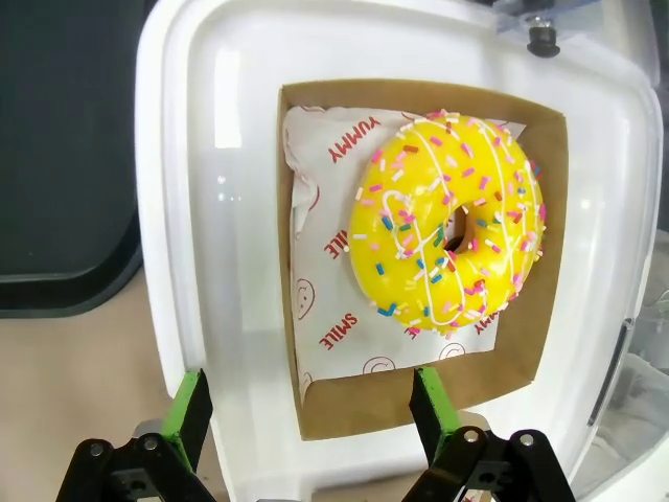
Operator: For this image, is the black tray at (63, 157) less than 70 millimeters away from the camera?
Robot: No
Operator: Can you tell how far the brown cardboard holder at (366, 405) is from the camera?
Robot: 169 millimeters
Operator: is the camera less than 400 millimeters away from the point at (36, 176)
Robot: Yes
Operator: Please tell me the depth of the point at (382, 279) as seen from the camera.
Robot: 143 millimeters
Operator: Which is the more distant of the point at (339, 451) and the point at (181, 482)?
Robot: The point at (339, 451)
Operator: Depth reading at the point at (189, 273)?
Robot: 131 millimeters
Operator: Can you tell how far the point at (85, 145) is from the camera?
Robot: 150 millimeters
